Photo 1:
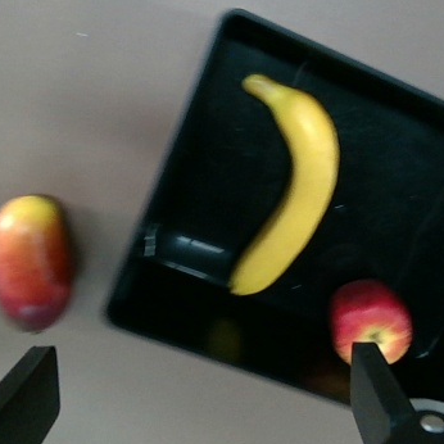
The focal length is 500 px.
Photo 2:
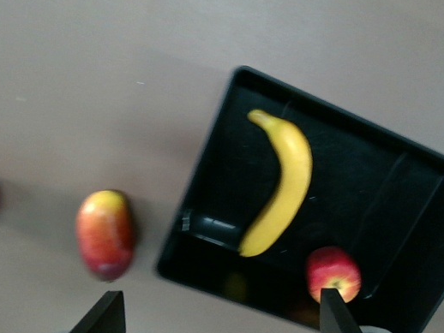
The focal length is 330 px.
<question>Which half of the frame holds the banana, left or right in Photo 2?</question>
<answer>right</answer>
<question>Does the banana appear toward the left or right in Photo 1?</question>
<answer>right</answer>
